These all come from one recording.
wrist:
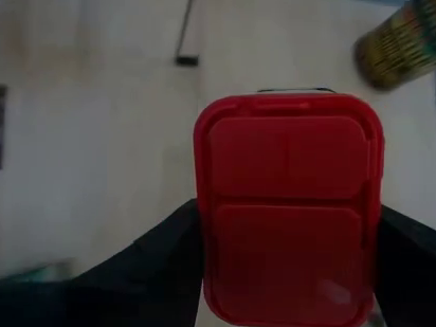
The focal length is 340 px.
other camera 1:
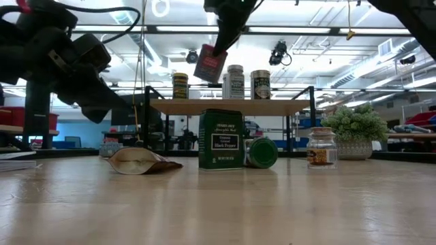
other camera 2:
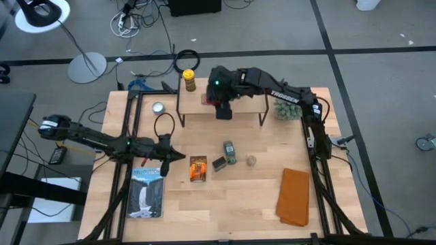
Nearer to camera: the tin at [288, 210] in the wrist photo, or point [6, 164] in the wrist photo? The tin at [288, 210] in the wrist photo.
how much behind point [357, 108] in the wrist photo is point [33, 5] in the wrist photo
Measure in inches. 10.7 inches.
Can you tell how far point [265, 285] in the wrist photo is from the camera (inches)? 3.6 inches.
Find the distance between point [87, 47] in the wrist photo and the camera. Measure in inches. 14.1 inches.
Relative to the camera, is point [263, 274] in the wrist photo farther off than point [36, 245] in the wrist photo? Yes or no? No.
